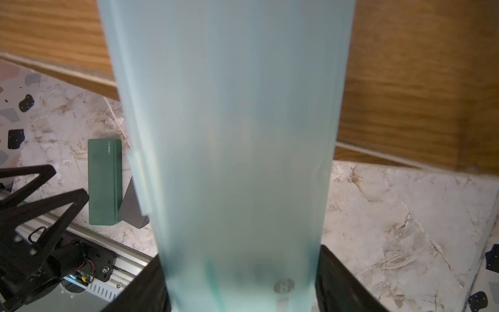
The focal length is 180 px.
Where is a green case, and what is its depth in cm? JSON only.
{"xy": [104, 148], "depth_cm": 42.0}
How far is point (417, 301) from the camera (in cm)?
37.6
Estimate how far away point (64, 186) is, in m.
0.462
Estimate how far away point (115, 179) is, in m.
0.421
